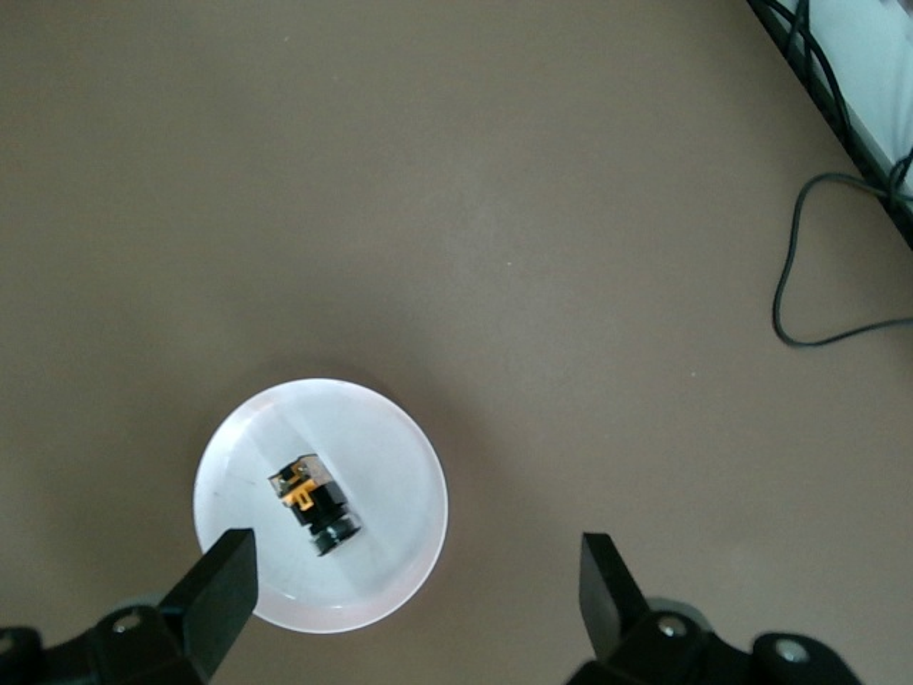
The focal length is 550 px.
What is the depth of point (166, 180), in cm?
41.2
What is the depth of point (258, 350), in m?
0.41
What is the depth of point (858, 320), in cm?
40.3
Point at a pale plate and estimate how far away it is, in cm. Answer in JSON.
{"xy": [378, 455], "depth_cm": 40.4}
